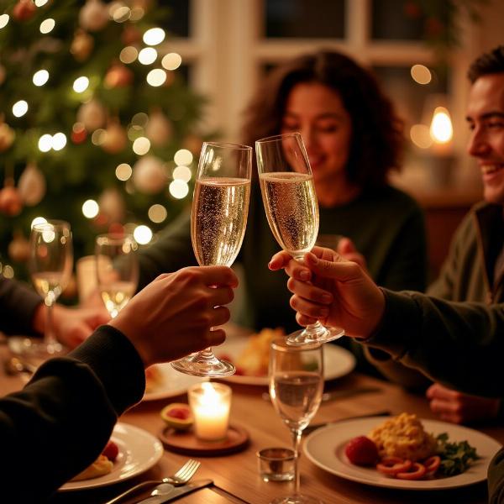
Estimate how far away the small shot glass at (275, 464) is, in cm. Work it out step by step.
Edges: (258, 464), (293, 464)
Real size ≈ 5.6 cm
Apparent size = 293 − 258 = 35 px
Focal length ≈ 770 px
Distance from the camera = focal length × real size / apparent size = 770 × 5.6 / 35 = 123.2 cm
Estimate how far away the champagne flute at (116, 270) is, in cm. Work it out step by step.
Edges: (108, 233), (113, 318)
Real size ≈ 18.1 cm
Apparent size = √((113 − 108)² + (318 − 233)²) = 85 px
Distance from the camera = focal length × real size / apparent size = 770 × 18.1 / 85 = 164.0 cm
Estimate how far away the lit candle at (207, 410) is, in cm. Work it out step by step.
Edges: (209, 381), (209, 440)
Real size ≈ 10.4 cm
Apparent size = 440 − 381 = 59 px
Distance from the camera = focal length × real size / apparent size = 770 × 10.4 / 59 = 135.7 cm
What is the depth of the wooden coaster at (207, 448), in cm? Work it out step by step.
Edges: (160, 442), (250, 440)
Real size ≈ 15.7 cm
Apparent size = √((250 − 160)² + (442 − 440)²) = 90 px
Distance from the camera = focal length × real size / apparent size = 770 × 15.7 / 90 = 134.3 cm
